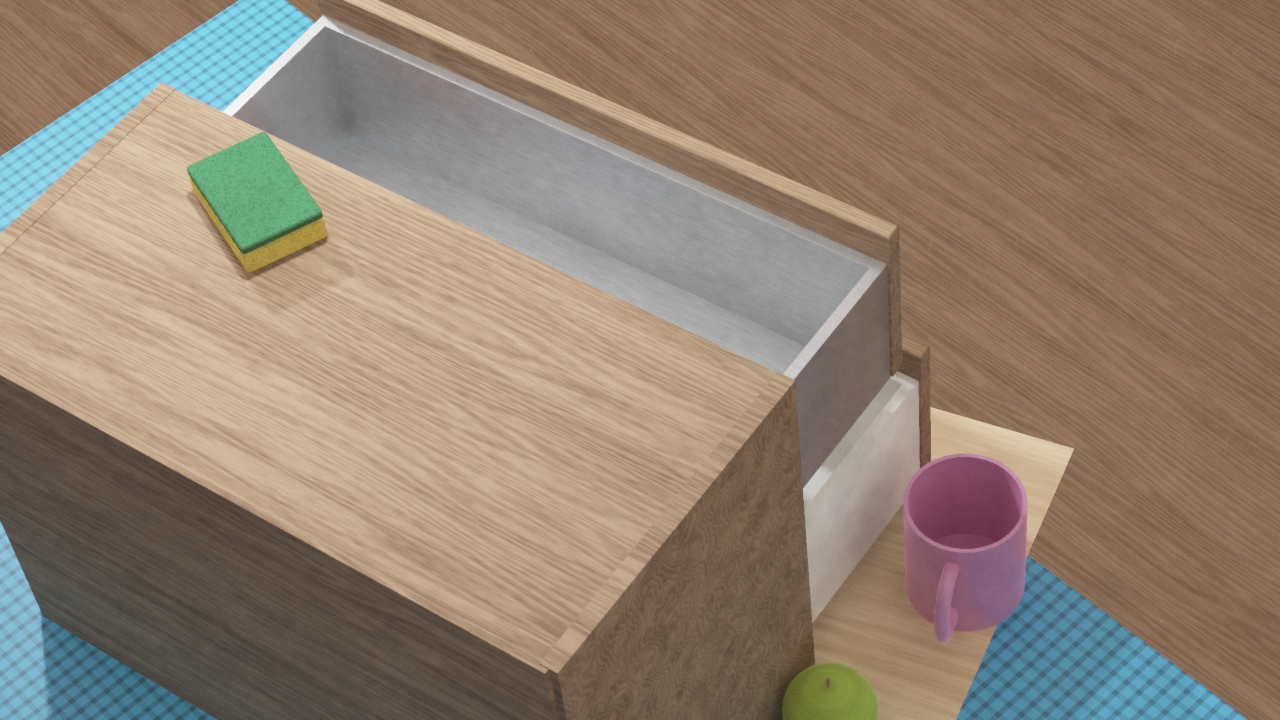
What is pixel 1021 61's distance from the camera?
10.122ft

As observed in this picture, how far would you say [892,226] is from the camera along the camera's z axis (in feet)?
5.621

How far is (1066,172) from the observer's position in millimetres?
2971

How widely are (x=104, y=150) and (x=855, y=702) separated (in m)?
0.608

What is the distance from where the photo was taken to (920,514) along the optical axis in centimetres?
188.8

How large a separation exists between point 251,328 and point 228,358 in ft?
0.085

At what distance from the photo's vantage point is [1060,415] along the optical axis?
276.1 cm

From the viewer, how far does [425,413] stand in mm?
1631

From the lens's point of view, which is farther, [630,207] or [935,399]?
[935,399]

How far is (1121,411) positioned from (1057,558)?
7.62 inches

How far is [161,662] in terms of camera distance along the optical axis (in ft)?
6.146

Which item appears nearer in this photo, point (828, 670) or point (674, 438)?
point (674, 438)

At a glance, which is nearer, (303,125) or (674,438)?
(674,438)

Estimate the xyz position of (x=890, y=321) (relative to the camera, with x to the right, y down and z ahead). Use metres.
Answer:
(0.161, -0.025, 1.769)

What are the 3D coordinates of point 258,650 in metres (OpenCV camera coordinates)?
(-0.242, 0.185, 1.746)

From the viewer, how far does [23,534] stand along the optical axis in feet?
6.100

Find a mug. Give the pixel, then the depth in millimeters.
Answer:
(964,519), 1914 millimeters

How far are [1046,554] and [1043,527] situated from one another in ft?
0.106
